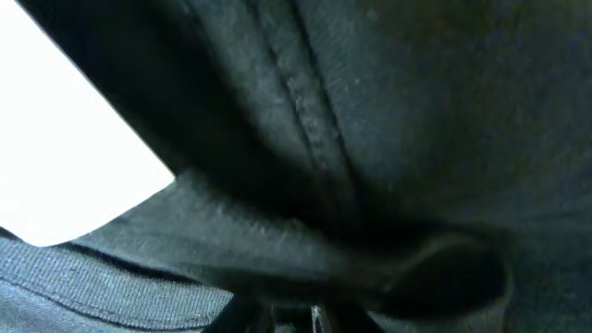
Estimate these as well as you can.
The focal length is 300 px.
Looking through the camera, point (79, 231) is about 9.8 cm away.
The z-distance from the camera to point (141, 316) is 12.4 cm.
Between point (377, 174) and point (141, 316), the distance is 11.4 cm.
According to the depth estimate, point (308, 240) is 8.4 cm from the camera.
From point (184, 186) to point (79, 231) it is 4.8 cm.
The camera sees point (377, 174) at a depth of 7.9 cm.
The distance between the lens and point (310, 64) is 6.8 cm.
